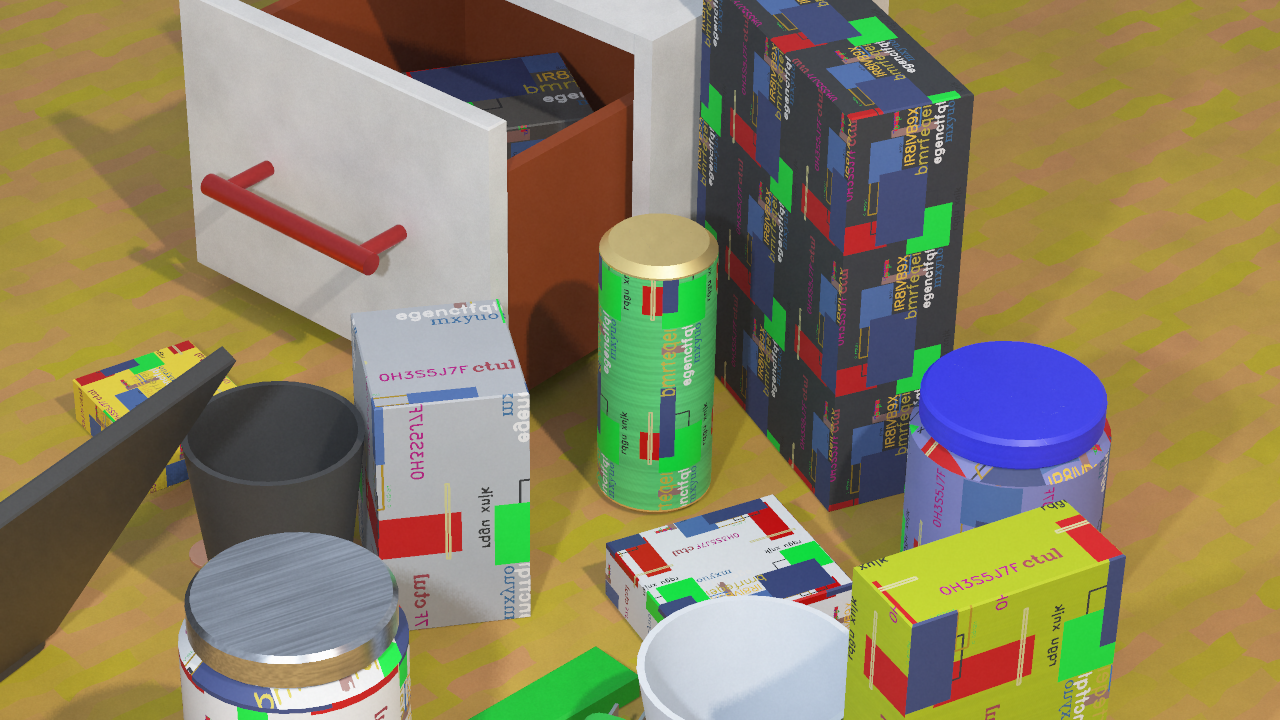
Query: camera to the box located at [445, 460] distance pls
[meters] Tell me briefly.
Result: 1.38 m or so.
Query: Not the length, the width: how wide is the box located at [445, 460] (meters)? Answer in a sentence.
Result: My estimate is 0.07 m.
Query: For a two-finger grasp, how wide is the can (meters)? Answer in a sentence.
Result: I'd estimate 0.05 m.
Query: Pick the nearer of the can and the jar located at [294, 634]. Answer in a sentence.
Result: The jar is in front.
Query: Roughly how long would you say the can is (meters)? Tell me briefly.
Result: About 0.14 m, I think.
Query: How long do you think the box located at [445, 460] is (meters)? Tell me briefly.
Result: 0.14 m end to end.
